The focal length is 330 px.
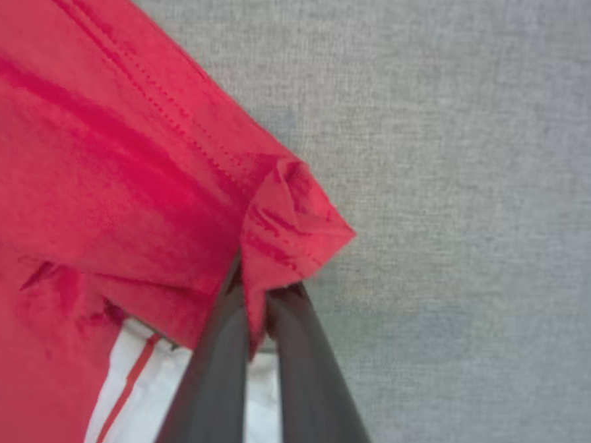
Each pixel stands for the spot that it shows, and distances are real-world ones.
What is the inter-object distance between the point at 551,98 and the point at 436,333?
0.090 meters

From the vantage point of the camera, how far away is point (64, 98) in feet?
0.303

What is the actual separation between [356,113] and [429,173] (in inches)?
1.28

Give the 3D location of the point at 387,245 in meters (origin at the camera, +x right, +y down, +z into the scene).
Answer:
(0.032, 0.008, 0.119)

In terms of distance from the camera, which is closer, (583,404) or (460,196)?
(460,196)

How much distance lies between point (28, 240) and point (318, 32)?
0.120m

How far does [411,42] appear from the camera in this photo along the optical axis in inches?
4.11

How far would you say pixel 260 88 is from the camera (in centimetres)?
10.0

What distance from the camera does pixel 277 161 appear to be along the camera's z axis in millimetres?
105

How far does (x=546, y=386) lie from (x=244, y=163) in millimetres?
154

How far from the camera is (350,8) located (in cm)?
9.9

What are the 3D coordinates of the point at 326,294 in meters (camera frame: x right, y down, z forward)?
(0.011, 0.026, 0.120)

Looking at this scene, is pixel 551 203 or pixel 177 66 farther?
pixel 551 203

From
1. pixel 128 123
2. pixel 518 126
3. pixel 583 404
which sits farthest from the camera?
pixel 583 404

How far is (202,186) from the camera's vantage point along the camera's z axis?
0.104 metres

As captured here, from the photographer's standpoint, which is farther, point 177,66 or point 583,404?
point 583,404

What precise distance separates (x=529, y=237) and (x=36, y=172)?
17.5 cm

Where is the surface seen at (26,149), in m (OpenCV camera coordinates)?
(-0.090, -0.024, 0.095)

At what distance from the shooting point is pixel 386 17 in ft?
0.333

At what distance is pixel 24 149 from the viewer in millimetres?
95

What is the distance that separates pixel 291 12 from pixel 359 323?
0.355 ft

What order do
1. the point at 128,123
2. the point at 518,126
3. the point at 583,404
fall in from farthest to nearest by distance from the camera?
the point at 583,404, the point at 518,126, the point at 128,123

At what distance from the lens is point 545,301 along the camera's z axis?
135 millimetres
